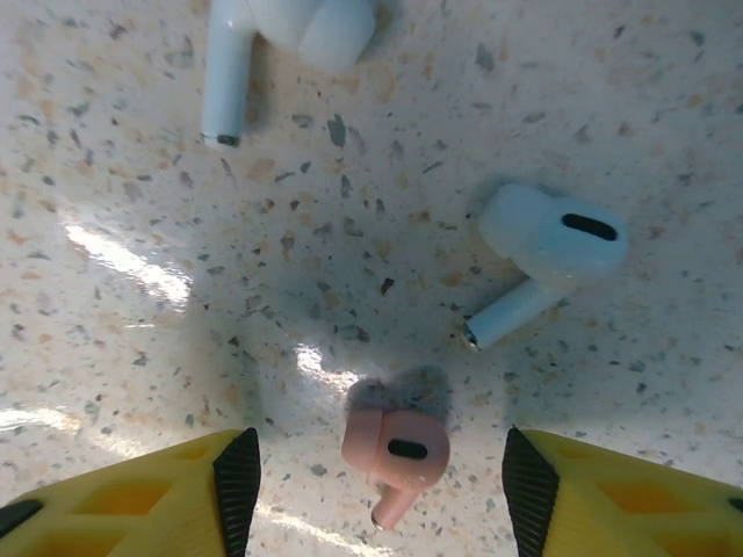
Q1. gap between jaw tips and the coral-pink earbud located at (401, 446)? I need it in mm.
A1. 8 millimetres

